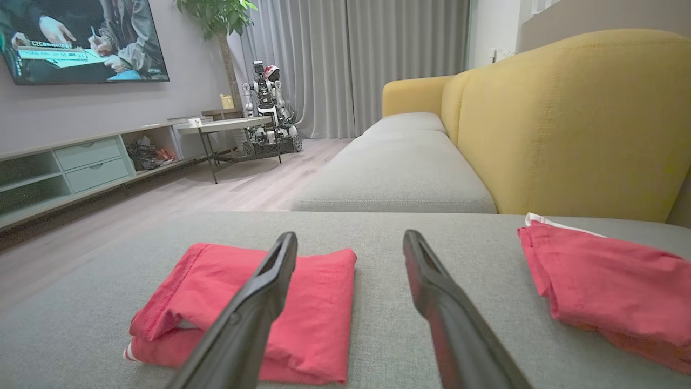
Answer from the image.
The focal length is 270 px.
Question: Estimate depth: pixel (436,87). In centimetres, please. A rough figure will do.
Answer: 247 centimetres

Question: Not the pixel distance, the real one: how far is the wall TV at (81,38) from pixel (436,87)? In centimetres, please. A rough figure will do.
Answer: 284 centimetres

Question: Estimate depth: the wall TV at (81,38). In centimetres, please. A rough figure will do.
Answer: 183 centimetres

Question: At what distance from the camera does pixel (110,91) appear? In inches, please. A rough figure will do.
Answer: 81 inches

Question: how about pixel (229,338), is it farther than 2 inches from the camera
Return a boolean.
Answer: true

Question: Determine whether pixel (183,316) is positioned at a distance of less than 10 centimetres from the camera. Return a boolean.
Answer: false

